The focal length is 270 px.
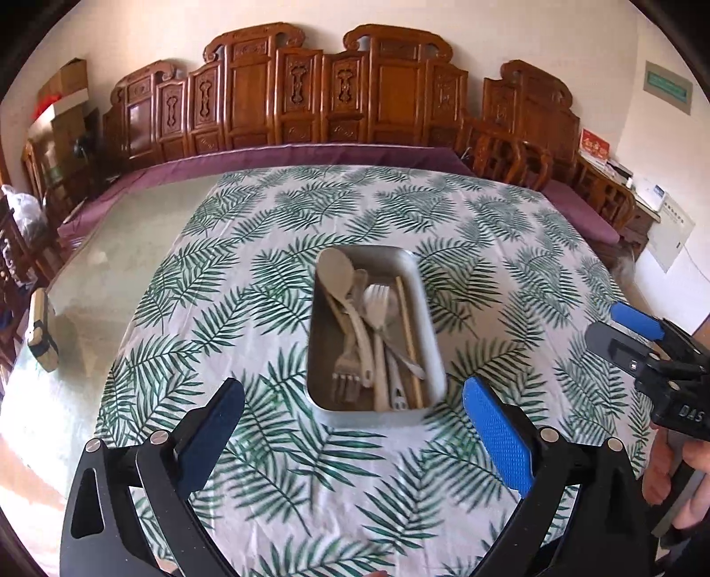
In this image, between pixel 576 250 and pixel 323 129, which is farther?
pixel 323 129

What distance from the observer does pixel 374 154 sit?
3.293ft

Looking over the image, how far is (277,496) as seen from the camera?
19.2 centimetres

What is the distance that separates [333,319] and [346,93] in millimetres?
1180

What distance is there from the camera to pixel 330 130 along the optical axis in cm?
108.5

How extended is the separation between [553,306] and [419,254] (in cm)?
24.2

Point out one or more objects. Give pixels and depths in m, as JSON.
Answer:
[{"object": "large pale spoon", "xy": [335, 274], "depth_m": 0.321}, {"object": "pale fork", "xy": [375, 296], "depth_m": 0.314}, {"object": "chopstick", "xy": [408, 328], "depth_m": 0.315}, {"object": "leaf-print tablecloth", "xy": [249, 310], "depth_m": 0.328}]

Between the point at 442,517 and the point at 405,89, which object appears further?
the point at 405,89

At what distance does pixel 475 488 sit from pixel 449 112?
1409 millimetres

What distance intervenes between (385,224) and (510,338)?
0.920 feet

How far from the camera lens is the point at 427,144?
1.124 meters

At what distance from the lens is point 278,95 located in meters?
0.963

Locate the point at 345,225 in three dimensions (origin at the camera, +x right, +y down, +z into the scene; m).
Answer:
(-0.017, -0.132, 0.455)

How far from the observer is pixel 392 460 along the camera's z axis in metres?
0.222

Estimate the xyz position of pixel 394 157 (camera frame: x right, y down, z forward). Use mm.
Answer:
(163, -589, 991)

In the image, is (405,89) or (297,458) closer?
(297,458)

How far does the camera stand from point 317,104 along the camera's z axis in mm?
1005

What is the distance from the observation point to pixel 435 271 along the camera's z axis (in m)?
0.387
